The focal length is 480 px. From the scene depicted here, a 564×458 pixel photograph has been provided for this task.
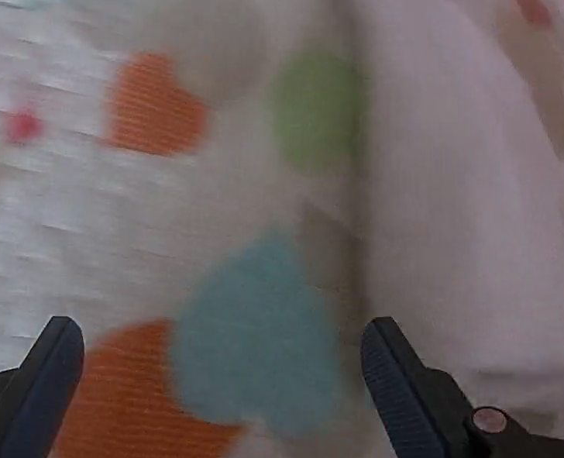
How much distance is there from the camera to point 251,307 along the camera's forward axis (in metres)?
0.217

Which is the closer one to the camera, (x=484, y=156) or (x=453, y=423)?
(x=453, y=423)

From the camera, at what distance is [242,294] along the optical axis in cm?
21.7

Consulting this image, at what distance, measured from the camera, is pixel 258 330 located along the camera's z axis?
0.215m

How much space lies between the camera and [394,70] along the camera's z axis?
0.889ft

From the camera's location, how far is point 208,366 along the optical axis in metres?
0.201

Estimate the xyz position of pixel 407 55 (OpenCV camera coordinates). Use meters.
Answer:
(0.080, -0.105, 0.275)

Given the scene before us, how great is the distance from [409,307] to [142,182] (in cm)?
14.3

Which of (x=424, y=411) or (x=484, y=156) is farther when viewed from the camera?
(x=484, y=156)

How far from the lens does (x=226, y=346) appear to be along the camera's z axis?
8.14 inches

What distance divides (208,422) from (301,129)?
161mm

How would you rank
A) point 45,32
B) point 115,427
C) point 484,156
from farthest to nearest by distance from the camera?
1. point 484,156
2. point 45,32
3. point 115,427

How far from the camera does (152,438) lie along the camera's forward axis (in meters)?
0.183

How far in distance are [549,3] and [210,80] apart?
530mm

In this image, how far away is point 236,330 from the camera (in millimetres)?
211

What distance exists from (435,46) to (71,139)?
0.228 m

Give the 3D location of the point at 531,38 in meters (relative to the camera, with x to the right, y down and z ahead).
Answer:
(0.284, -0.202, 0.447)
